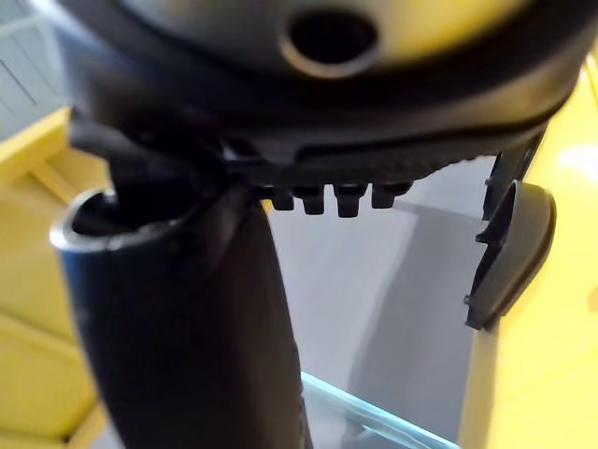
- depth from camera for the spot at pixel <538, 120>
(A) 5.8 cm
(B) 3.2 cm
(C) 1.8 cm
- (A)
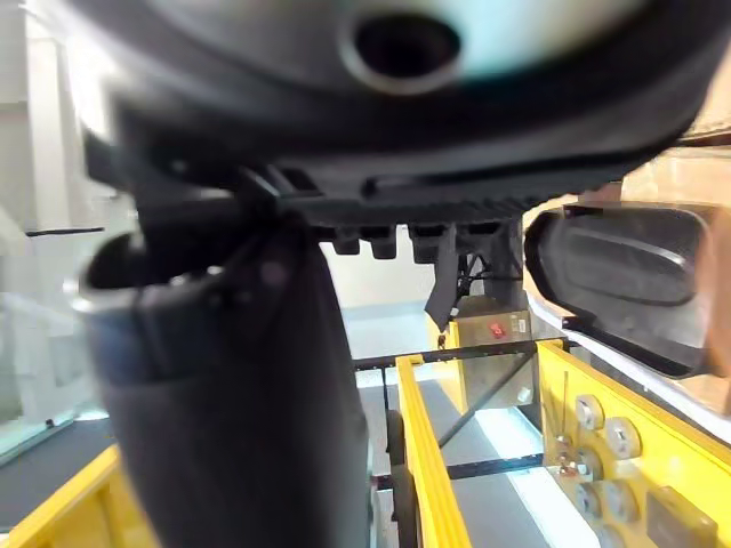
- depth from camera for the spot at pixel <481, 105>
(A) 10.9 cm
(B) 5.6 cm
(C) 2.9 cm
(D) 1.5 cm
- (B)
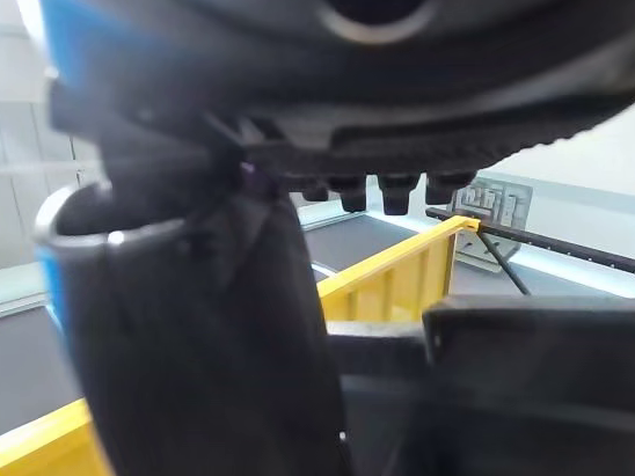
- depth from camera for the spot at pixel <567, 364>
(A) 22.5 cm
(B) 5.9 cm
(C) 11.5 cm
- (B)
